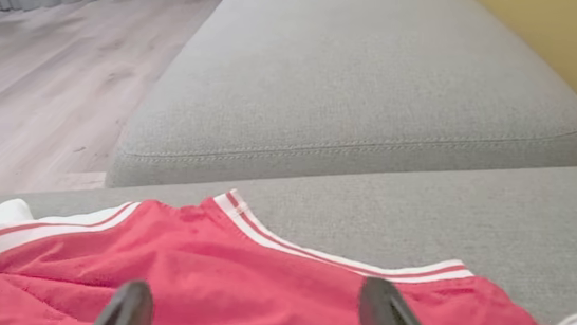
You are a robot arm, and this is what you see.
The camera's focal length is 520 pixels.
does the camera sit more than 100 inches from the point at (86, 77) No.
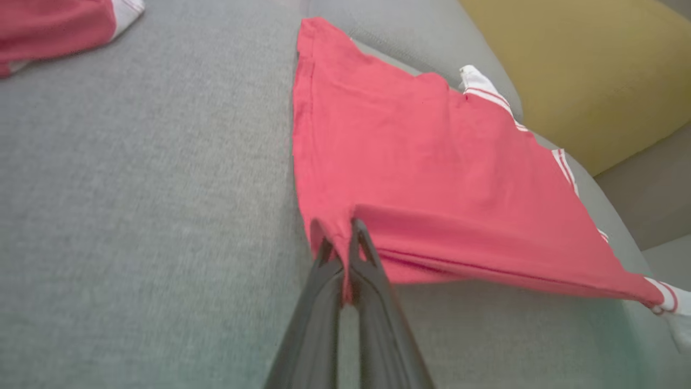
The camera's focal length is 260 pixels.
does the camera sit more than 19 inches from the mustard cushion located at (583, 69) Yes.
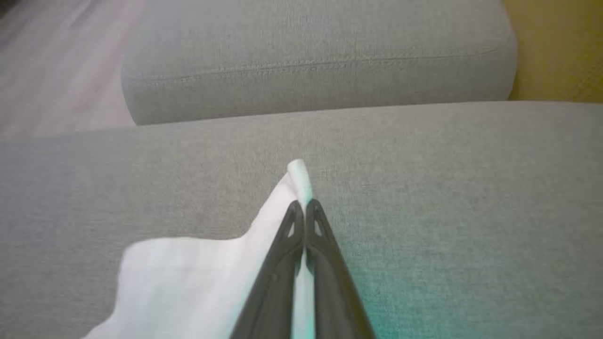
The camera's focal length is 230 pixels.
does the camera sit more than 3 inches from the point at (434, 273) Yes.
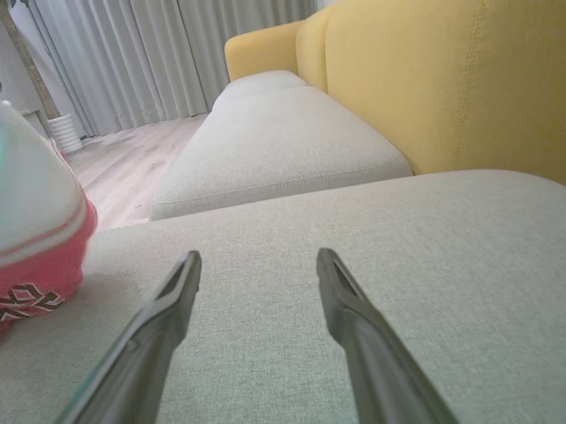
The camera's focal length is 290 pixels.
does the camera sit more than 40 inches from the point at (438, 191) No.
